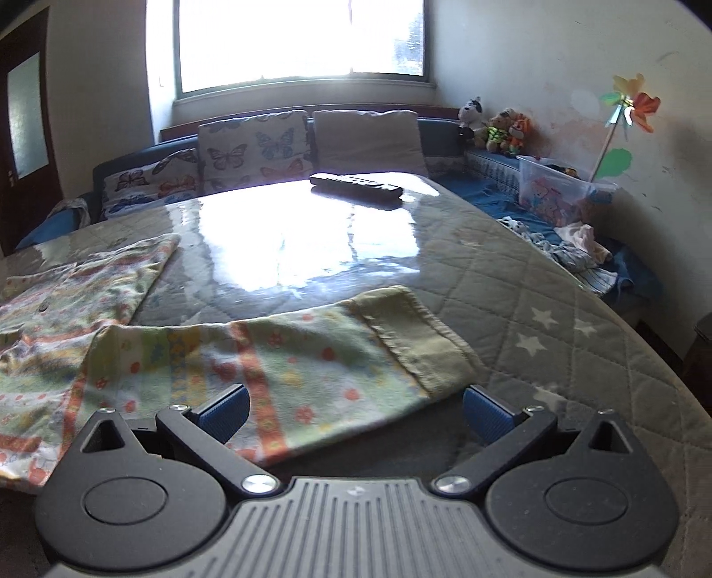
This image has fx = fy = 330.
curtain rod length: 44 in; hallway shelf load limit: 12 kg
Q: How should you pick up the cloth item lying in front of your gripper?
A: Pinch a fold gently and lift slowly.
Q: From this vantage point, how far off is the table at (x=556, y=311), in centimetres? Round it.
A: 23 cm
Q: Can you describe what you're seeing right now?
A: A patterned shirt is spread out on a quilted, shiny-covered table in front of my gripper, with a remote further back and a blue sofa with cushions under a bright window.
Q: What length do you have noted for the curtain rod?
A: The curtain rod is noted as 44 inches long.
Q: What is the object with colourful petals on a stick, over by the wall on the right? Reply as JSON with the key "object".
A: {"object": "pinwheel"}
